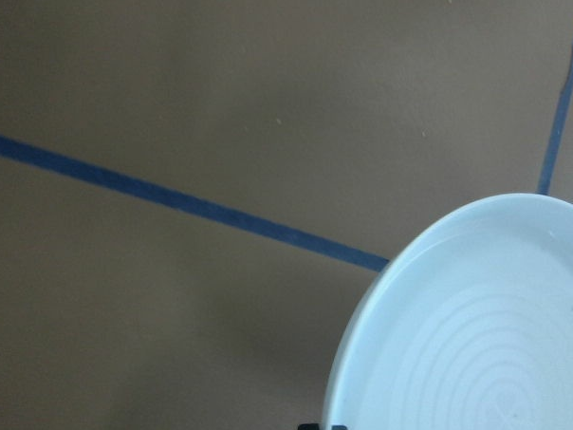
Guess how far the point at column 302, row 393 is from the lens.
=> 26.0 centimetres.
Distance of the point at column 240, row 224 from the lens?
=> 25.1 centimetres.
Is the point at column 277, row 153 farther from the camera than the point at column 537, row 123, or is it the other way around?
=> The point at column 537, row 123.
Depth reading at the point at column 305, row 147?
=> 26.2 centimetres.
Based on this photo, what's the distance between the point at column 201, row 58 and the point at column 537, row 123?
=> 23.2 centimetres.
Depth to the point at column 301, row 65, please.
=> 26.1 centimetres.
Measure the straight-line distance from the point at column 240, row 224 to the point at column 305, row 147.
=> 6.0 centimetres.
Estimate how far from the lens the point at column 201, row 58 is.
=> 24.6 centimetres.
